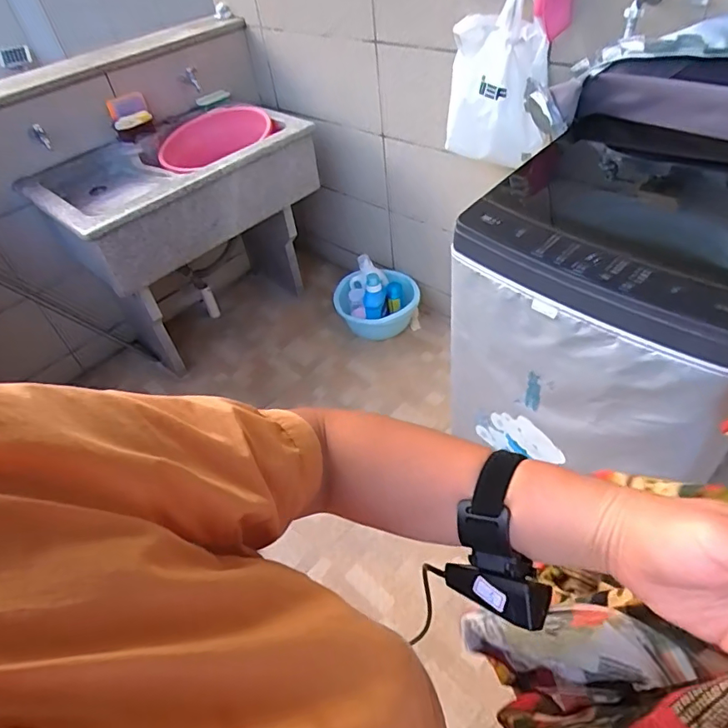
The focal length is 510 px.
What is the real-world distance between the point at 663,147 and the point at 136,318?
1.72m

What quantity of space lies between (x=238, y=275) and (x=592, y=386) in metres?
1.86

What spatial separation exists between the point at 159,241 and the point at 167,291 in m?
0.66

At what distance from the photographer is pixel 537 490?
0.32 m

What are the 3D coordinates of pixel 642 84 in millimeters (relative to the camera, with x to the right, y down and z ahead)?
(605, -606, 1100)

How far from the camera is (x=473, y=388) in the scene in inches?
47.96

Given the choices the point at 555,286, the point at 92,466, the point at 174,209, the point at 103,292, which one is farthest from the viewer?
the point at 103,292

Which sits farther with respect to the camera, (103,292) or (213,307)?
(213,307)

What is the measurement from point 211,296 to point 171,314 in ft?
0.84

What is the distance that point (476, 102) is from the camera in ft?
4.48

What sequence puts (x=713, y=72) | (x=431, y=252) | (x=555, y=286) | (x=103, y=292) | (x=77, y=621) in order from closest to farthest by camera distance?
(x=77, y=621)
(x=555, y=286)
(x=713, y=72)
(x=103, y=292)
(x=431, y=252)

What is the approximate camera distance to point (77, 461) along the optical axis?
21.2cm

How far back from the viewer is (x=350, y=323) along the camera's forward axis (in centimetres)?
211.3

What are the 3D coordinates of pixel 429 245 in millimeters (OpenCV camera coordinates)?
(273, -496, 2119)

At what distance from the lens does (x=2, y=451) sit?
19.4 centimetres

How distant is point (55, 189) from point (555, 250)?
1593mm

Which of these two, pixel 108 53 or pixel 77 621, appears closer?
pixel 77 621

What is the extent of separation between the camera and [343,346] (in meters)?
2.14

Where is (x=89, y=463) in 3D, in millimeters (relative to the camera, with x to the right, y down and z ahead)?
(-116, 42, 215)

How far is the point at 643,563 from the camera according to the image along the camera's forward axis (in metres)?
0.28

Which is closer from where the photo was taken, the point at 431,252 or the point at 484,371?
the point at 484,371

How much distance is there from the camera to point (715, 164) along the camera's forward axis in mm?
1117

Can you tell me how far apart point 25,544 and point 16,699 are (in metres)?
0.05
